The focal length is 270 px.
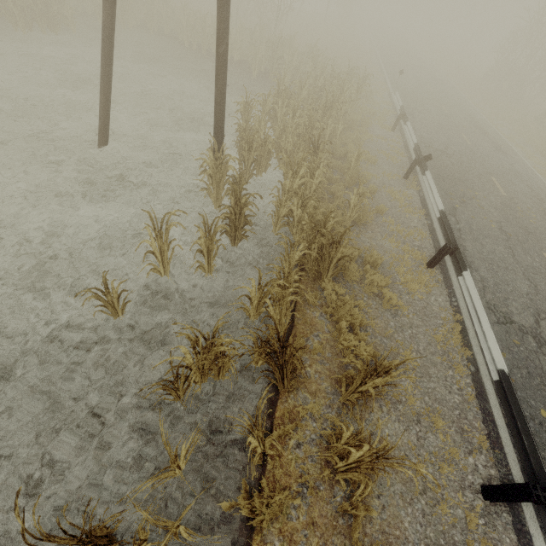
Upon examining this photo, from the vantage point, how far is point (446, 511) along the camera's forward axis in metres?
3.96

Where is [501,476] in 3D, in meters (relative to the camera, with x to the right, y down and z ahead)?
(3.71, 3.31, 4.44)

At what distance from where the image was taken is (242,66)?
16812 mm

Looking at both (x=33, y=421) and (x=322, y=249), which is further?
(x=322, y=249)

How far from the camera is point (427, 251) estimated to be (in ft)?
26.4

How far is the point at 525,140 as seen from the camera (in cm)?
1869

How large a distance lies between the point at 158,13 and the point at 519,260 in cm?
2397

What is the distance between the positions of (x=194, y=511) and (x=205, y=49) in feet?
70.6

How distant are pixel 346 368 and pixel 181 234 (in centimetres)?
500

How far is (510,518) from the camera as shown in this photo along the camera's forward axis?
409 cm

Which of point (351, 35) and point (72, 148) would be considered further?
point (351, 35)

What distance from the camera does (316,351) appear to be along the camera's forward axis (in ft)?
17.5

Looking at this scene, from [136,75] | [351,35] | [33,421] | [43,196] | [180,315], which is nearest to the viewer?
[33,421]

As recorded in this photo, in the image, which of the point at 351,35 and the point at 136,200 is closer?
the point at 136,200

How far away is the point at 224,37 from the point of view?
5.73 m

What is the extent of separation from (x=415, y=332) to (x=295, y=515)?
4190 mm

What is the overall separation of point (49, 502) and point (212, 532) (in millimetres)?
2142

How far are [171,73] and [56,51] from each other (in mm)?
4990

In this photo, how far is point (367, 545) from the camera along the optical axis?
3.61 metres

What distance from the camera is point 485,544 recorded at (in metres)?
3.82

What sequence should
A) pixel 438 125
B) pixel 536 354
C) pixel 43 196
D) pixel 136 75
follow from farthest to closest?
1. pixel 438 125
2. pixel 136 75
3. pixel 43 196
4. pixel 536 354

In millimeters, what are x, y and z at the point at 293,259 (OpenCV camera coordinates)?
(460, -291, 6004)

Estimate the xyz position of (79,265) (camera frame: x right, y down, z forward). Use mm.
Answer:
(-4111, -154, 5809)
